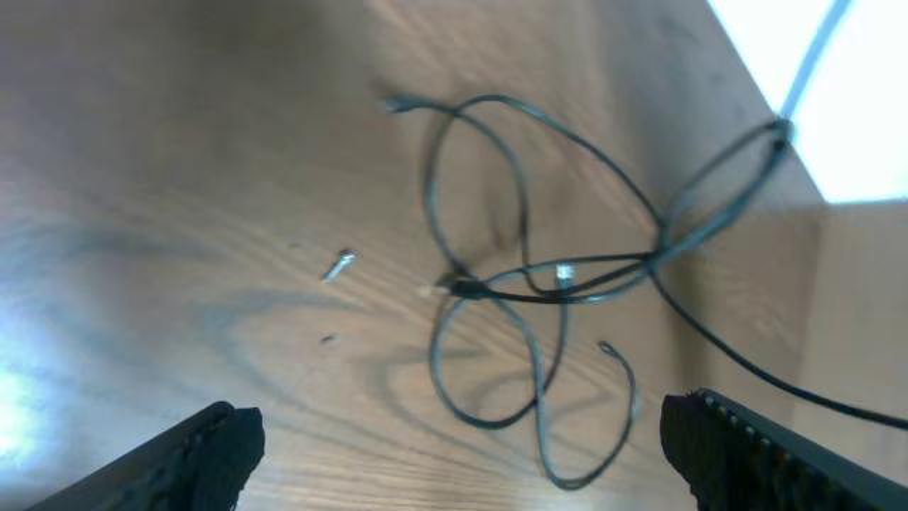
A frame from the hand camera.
Q1. What is the Euclidean distance from the gripper fingertips to the small screw located at (345, 257)? Use m. Round it. Digits only.
A1. 0.22

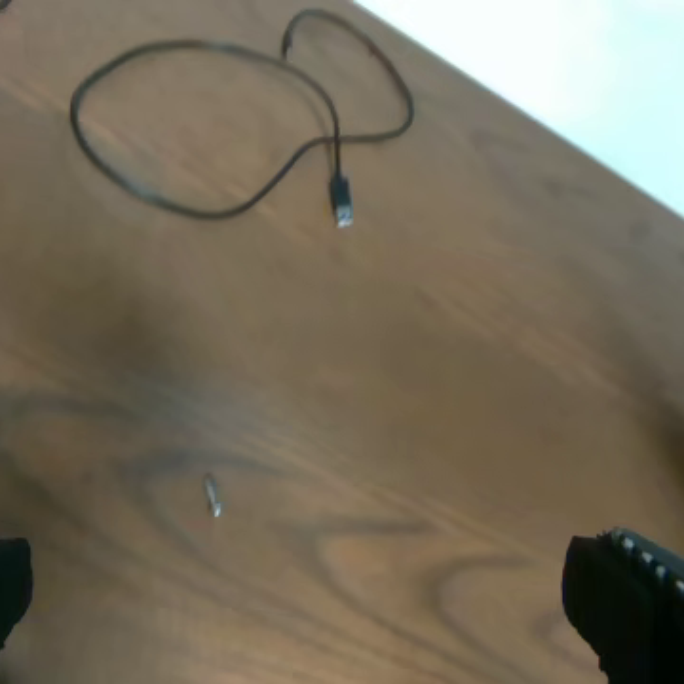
Q2. What is the Euclidean distance from the gripper fingertips to the small screw located at (209, 483)? Use m. Round it. Digits only.
A2. 0.28

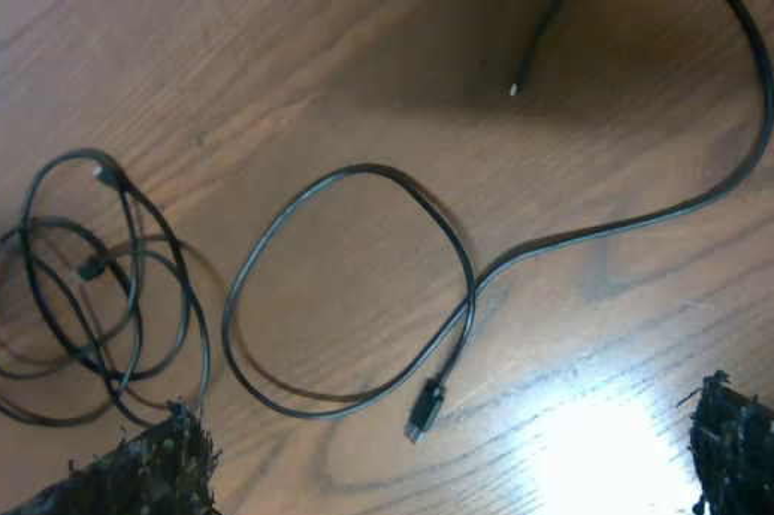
Q3. What is the Euclidean distance from the gripper fingertips to the plug located at (431, 400)? Use m. Round it. Digits only.
A3. 0.23

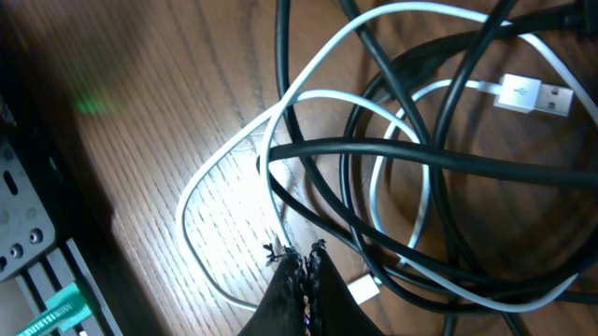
Q4. What is the Euclidean distance from the gripper fingertips to the small screw located at (35, 237)? Use m. Round it. Digits only.
A4. 0.17

